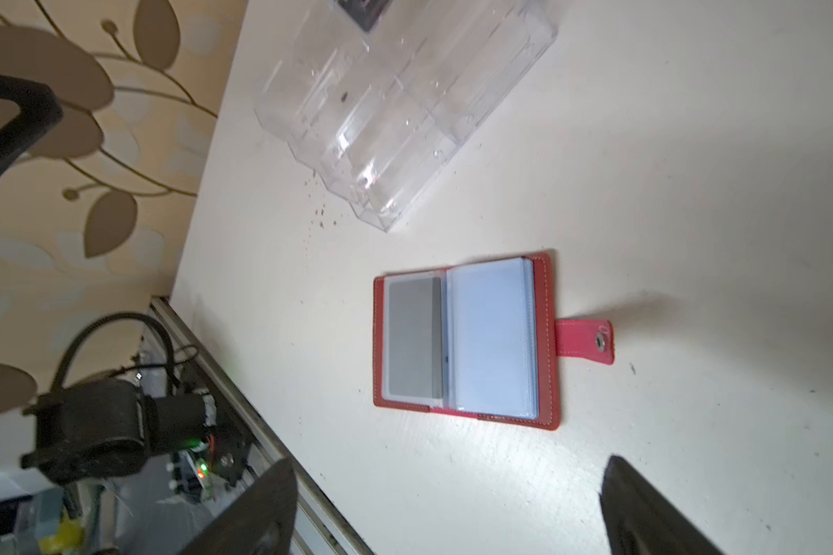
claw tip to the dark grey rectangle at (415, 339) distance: 0.181 metres.
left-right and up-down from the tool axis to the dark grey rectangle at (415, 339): Left by 0.023 metres, then down by 0.072 metres.
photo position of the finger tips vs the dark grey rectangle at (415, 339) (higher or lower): Lower.
